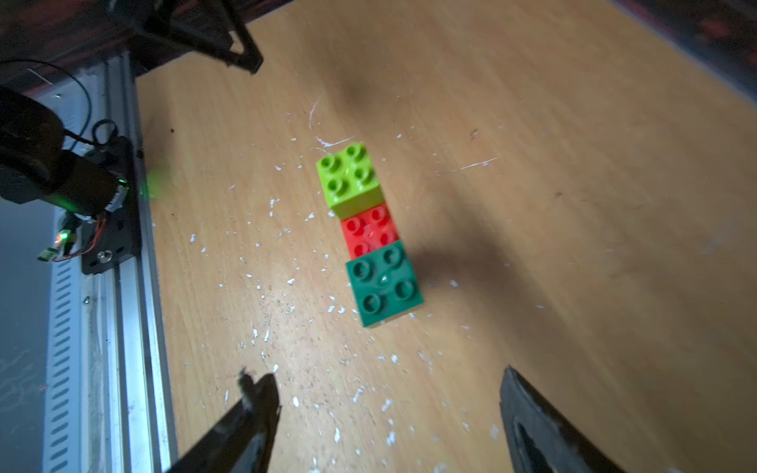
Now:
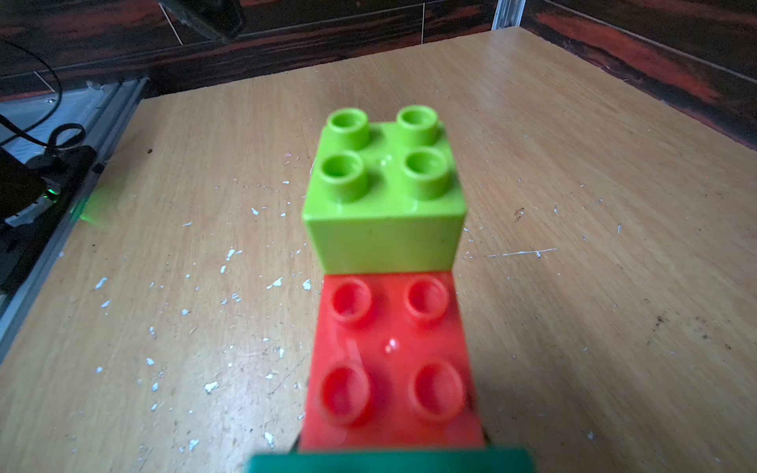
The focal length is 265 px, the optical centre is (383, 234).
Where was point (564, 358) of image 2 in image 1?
[495, 227]
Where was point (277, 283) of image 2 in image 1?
[311, 216]
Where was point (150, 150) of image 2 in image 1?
[172, 130]
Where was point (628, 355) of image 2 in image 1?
[534, 219]
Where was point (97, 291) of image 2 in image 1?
[193, 243]
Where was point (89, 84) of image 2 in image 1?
[82, 71]
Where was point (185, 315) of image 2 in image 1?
[258, 247]
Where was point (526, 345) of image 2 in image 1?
[474, 224]
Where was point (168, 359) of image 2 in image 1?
[259, 272]
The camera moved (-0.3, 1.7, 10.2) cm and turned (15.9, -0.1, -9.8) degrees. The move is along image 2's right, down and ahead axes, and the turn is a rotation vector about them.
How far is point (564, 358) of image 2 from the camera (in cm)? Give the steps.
In image 1: (495, 227)
Lens distortion: small, but non-square pixels can throw off triangulation
Depth: about 17.2 cm
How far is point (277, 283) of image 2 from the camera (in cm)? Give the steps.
In image 1: (311, 216)
Lens distortion: small
With the camera's turn undone = (311, 216) rotated by (-15.9, 0.1, 9.8) degrees = (308, 278)
Disparity in x = 308 - 277 = 31 px
Pixels from centre = 308 - 383 = -75 px
Depth = (focal length * move right - pixels from centre * move ahead) / disparity = (265 * (-0.3) - (-75) * 10.2) / 31 = (-79.5 - (-765)) / 31 = 685.5 / 31 = 22.1 cm
